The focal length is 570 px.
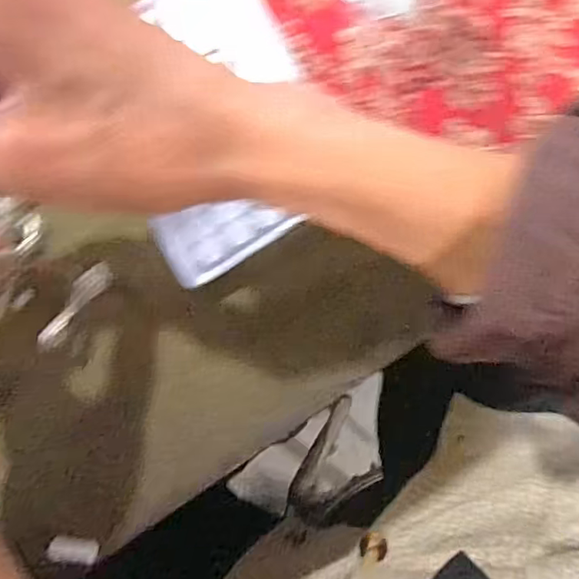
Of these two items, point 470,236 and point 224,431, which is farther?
point 224,431

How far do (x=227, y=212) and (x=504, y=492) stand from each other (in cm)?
24.7

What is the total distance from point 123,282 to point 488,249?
17.9 centimetres

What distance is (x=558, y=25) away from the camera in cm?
22.9

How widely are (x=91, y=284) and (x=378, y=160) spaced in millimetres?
164

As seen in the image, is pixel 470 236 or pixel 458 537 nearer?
pixel 470 236

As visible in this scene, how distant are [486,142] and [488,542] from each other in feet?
0.855

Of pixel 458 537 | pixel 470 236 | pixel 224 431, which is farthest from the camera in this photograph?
pixel 458 537

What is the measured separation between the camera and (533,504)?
0.346 meters

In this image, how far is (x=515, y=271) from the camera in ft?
0.600

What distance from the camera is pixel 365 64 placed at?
0.818 feet

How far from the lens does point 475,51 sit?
0.239m

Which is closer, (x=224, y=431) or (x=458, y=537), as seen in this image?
(x=224, y=431)

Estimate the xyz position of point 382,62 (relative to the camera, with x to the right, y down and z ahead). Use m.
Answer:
(0.044, -0.104, 0.248)

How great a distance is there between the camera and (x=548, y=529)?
0.347 meters

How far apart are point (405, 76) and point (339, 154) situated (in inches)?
3.78

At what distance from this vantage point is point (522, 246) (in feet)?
0.591

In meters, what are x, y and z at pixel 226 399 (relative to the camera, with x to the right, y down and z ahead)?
(-0.026, 0.049, 0.280)

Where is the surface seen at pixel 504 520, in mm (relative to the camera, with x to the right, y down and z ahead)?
(137, 142, 355)

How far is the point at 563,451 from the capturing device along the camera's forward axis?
36.2cm

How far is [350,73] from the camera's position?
0.250 m

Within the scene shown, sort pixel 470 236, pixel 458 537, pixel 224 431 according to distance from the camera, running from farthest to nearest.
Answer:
pixel 458 537, pixel 224 431, pixel 470 236

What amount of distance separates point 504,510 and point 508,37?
27.9 centimetres
